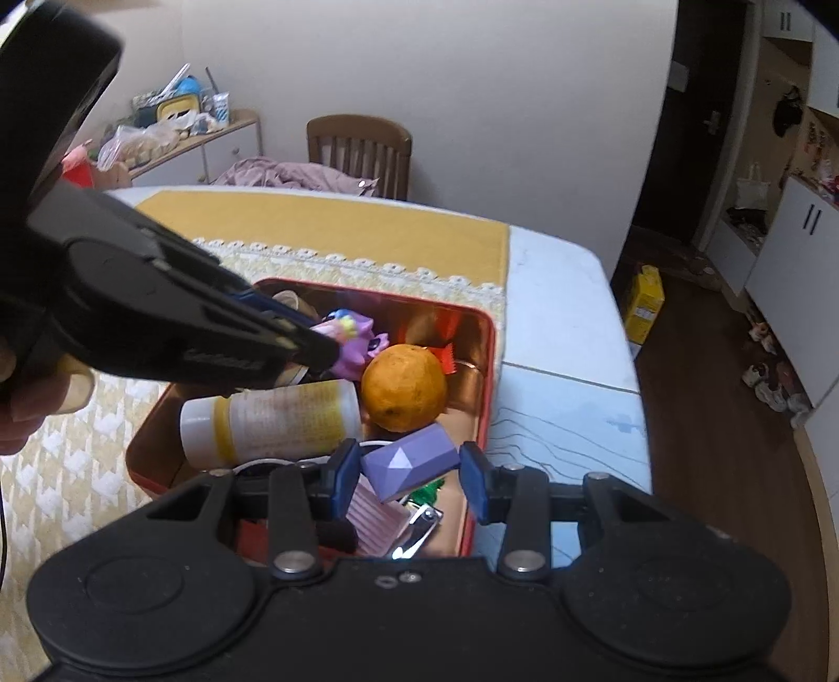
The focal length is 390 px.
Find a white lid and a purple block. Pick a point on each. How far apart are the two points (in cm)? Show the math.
White lid: at (199, 441), depth ≈ 19.2 cm
Purple block: at (403, 465), depth ≈ 13.7 cm
Offset across the image ≈ 11.6 cm
Depth offset = 19.2 − 13.7 = 5.5 cm
Straight-line distance = √(offset across the image² + depth offset²) = √(11.6² + 5.5²) = 12.8 cm
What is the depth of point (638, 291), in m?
1.251
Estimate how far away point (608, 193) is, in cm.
102.6
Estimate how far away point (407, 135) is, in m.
0.886
